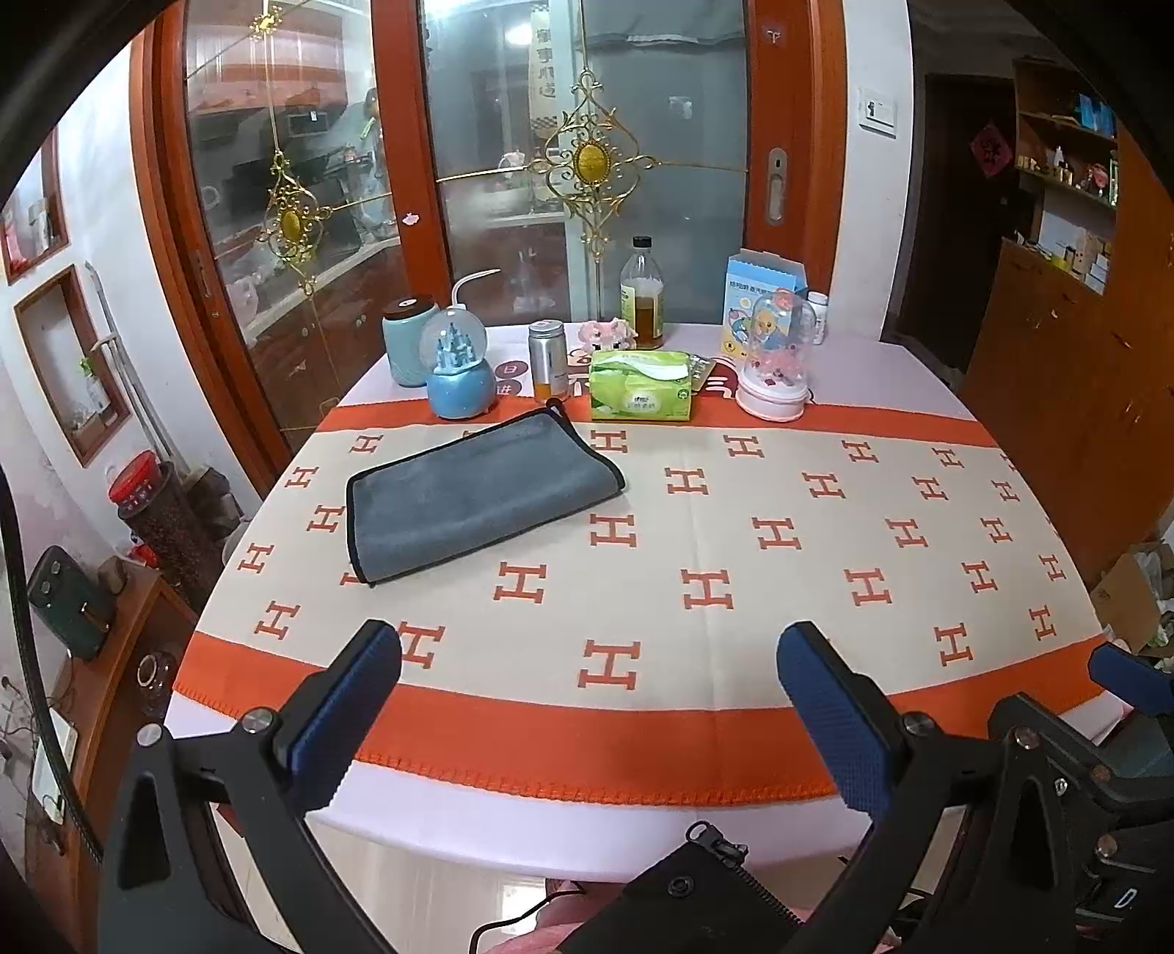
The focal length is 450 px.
The width of the green tissue pack seen at (x=633, y=385) is 13.0cm.
Looking through the camera, the green tissue pack seen at (x=633, y=385) is about 56.6cm away.
The 3D distance between the teal canister seen at (x=405, y=319) and the green tissue pack seen at (x=633, y=385) comes to 37.9cm.
